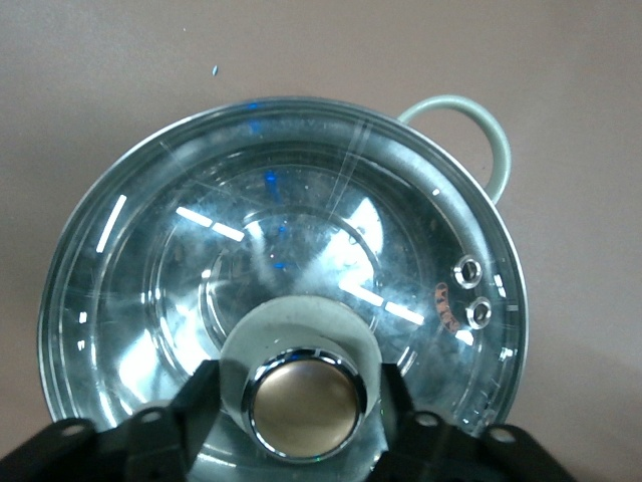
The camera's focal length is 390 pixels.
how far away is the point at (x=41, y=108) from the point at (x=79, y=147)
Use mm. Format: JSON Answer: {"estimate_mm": 37}
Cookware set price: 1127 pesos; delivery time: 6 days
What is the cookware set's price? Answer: 1127 pesos
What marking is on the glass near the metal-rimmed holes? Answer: There is a small reddish-orange marking on the glass.
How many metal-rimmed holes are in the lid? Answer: Two
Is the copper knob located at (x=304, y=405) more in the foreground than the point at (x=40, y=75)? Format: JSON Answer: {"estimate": true}
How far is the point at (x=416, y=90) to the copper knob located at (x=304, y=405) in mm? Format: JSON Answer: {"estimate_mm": 270}
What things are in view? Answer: A pot with a glass lid, a black gripper and a tabletop
